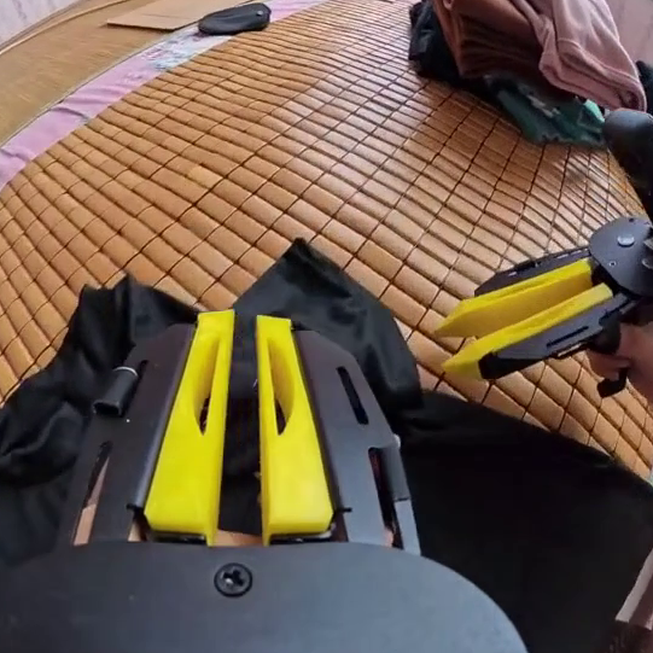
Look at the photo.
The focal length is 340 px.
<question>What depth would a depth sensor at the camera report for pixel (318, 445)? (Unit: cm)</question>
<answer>7.9</answer>
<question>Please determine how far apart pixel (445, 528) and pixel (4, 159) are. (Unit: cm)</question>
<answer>75.7</answer>
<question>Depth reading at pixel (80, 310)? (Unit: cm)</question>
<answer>25.0</answer>
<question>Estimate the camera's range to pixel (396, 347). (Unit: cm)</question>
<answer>28.4</answer>
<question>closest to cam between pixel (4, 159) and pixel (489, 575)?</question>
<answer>pixel (489, 575)</answer>
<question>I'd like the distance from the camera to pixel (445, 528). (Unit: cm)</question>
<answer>23.4</answer>
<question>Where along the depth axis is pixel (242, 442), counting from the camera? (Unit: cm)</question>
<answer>23.7</answer>
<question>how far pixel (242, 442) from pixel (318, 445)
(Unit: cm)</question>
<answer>17.9</answer>
